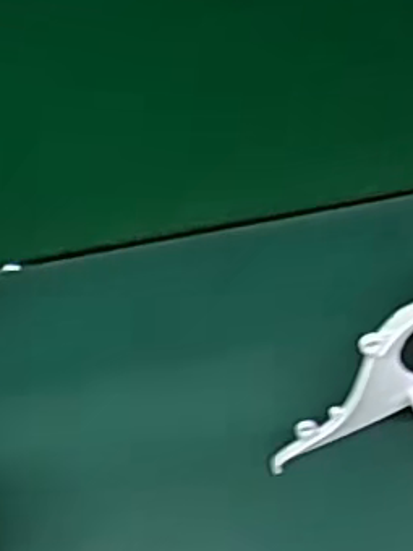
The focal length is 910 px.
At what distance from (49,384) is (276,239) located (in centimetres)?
10.0

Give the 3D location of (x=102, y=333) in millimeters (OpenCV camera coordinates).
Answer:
(-39, 22, 349)

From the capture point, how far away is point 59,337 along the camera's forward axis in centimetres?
35.1

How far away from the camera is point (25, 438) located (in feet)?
1.128

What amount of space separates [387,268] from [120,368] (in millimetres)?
106

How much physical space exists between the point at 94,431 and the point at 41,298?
0.053 metres

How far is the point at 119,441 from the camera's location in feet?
1.124

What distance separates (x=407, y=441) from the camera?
1.045ft

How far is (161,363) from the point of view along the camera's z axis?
345 millimetres

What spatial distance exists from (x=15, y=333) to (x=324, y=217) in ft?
0.402

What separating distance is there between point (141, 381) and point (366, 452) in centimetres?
8.8

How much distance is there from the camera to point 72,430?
344 mm

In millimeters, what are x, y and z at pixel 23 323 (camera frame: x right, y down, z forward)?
(-68, 18, 352)

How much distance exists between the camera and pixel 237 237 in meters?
0.347

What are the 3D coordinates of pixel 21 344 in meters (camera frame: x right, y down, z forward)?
(-0.068, 0.026, 0.350)

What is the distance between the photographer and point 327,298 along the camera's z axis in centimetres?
33.1

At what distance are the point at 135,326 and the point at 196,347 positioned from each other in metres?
0.025

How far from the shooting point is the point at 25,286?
0.354m
